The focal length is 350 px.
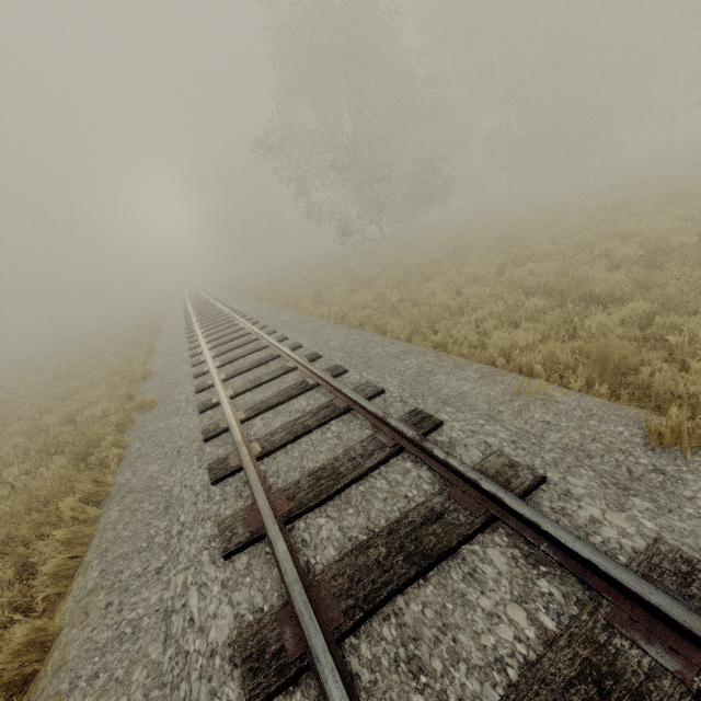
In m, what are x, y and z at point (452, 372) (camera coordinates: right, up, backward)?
(1.53, -0.33, -5.22)

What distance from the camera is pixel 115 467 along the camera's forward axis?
5.68m

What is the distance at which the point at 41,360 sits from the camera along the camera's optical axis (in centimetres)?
2547

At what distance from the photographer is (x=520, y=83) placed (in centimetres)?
2591

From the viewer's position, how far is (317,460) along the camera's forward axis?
3.97 m

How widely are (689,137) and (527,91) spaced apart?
2152 cm

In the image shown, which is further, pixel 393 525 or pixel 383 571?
pixel 393 525

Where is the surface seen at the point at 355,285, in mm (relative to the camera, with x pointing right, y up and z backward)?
(206, 2722, -14641)

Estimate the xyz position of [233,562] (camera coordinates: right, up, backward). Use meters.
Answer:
(-1.00, -1.81, -2.99)

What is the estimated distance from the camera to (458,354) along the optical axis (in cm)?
680

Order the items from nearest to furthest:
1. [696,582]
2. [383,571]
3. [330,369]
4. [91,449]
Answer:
[696,582] < [383,571] < [330,369] < [91,449]

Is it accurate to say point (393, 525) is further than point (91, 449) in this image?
No

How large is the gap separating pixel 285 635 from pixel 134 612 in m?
1.69

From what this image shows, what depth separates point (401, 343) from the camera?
721 cm

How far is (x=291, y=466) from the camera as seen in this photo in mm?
4023

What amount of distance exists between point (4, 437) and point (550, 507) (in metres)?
12.8

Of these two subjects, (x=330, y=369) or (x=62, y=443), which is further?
(x=62, y=443)

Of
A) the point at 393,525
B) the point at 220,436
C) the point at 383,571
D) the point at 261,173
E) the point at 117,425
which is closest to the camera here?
the point at 383,571

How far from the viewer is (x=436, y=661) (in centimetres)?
195

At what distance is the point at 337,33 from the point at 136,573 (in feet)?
91.8

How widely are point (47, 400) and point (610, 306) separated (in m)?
15.8

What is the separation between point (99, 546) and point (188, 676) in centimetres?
250

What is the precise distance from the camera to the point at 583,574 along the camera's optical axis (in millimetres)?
2049
